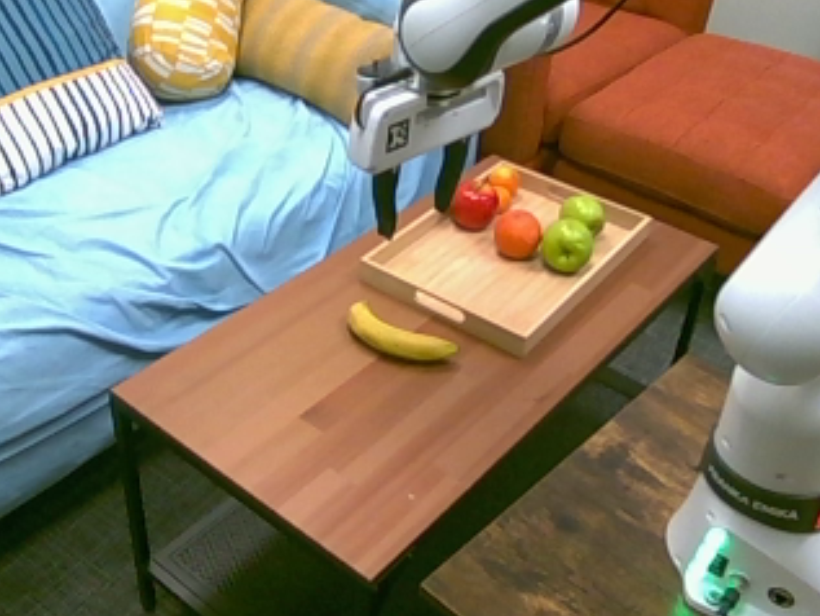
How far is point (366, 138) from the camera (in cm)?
99.8
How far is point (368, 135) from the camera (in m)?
0.994
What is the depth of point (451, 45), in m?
0.842
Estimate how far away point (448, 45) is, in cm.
84.3
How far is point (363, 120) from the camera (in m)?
0.993
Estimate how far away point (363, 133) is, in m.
0.998
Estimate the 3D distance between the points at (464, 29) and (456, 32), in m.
0.007
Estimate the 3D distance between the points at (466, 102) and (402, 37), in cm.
21.4
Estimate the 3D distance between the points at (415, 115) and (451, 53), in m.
0.181
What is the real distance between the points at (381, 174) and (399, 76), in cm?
10.9
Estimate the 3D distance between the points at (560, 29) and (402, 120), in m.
0.180
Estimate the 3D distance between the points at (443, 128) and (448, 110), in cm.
2.0
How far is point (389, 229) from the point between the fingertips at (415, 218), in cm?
5.1
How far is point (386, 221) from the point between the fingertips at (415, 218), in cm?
5.4
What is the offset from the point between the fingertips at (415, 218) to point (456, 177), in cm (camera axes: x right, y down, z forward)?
4.5, -4.6, -0.4
